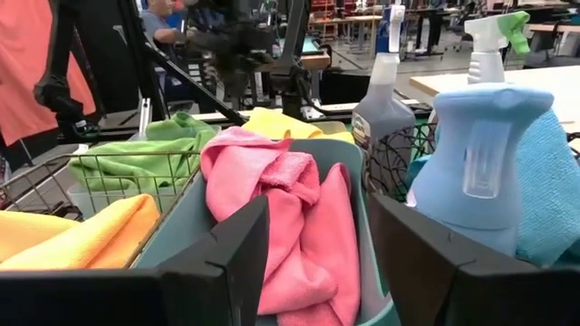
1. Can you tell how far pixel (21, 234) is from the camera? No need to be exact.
30 centimetres
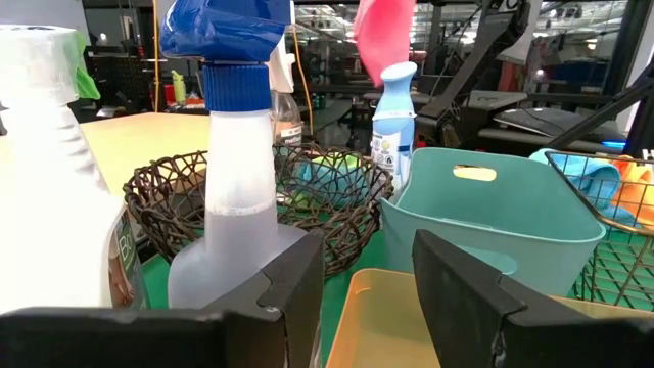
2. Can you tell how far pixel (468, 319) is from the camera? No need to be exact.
7 centimetres
